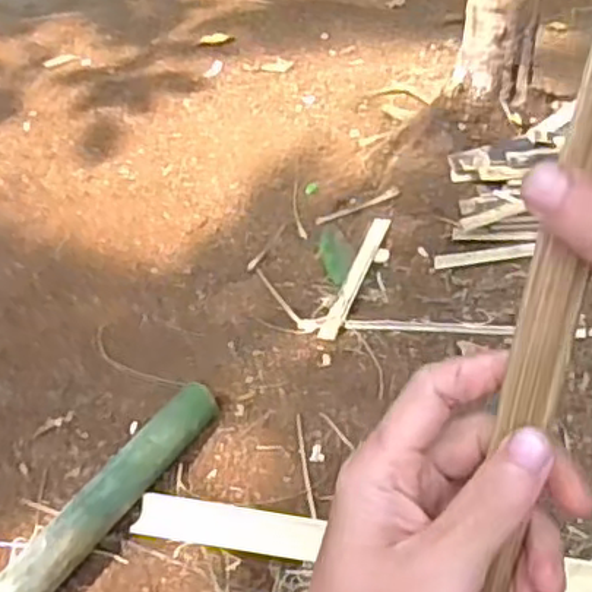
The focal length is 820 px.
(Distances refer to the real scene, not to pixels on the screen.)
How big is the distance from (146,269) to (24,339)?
0.21 m

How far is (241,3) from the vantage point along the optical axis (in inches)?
81.89

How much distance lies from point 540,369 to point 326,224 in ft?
3.44

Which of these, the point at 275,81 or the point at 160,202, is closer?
the point at 160,202

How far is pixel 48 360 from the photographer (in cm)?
118.5

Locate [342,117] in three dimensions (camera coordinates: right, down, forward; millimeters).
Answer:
(89, -339, 1552)

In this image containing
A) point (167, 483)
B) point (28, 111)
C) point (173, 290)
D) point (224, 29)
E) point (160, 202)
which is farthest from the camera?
point (224, 29)

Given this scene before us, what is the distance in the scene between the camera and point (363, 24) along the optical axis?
1.98 meters

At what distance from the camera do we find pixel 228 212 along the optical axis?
54.43 inches

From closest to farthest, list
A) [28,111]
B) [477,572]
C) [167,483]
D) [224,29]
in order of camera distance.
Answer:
[477,572]
[167,483]
[28,111]
[224,29]

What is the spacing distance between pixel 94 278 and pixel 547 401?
111.1 cm

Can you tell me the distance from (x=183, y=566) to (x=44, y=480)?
223 millimetres

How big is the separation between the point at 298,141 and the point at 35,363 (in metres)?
0.63

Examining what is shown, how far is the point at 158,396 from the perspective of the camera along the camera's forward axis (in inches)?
43.88

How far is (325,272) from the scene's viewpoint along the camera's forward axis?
1.23 meters

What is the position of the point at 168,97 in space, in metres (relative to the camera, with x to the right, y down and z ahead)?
(-0.265, -0.416, 1.734)

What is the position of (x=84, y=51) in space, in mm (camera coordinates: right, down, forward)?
(-486, -563, 1922)

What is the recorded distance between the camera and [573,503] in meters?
0.28

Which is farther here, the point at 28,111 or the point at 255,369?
the point at 28,111

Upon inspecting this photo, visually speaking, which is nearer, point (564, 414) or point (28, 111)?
point (564, 414)

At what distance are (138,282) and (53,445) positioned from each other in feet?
1.00

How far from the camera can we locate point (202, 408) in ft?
3.42

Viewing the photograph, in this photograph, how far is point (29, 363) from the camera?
118.5cm
